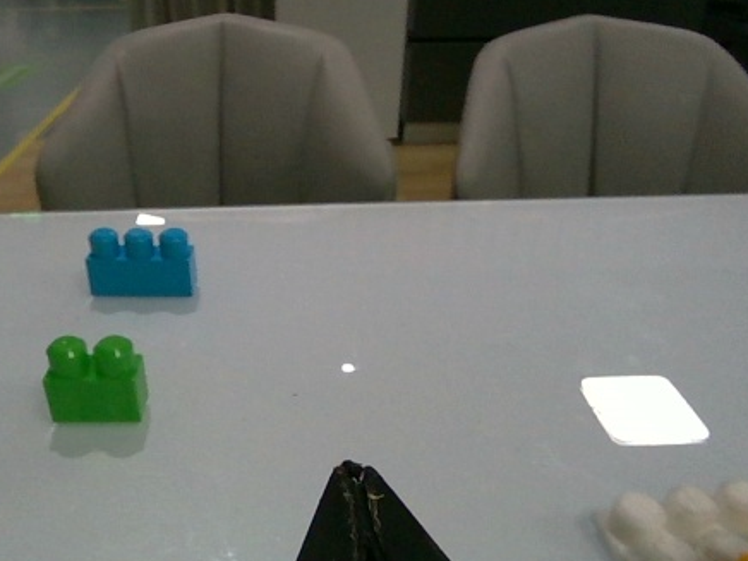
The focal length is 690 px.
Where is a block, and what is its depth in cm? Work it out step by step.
Pixel: (139, 266)
Edge pixels: (86, 262), (194, 262)
Span in the image = 194 - 86 = 108 px
Actual span ≈ 9.9 cm
Depth = focal length · actual span / span in the image = 690 · 9.9 / 108 = 63.2 cm
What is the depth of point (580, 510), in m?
0.411
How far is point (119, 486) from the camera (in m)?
0.436
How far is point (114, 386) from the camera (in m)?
0.465
